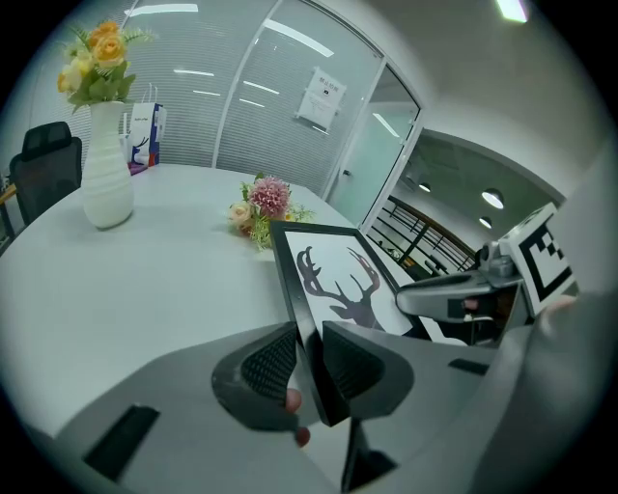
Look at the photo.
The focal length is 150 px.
Question: Need to know if the spot at pixel (379, 286) is further from the camera than the spot at pixel (208, 300). Yes or no?
Answer: Yes

Question: Which one is more distant from the lens: the spot at pixel (194, 332) or the spot at pixel (360, 135)?
Answer: The spot at pixel (360, 135)

Question: how much deeper in the frame is the spot at pixel (386, 256) than the spot at pixel (321, 261)
Answer: About 26.3 cm

Question: What distance is the spot at pixel (379, 299) from the camera at?
Answer: About 15.1 cm

Question: Based on this photo, what's the distance between the spot at pixel (379, 299) and the spot at pixel (208, 300)?
Answer: About 19.1 cm

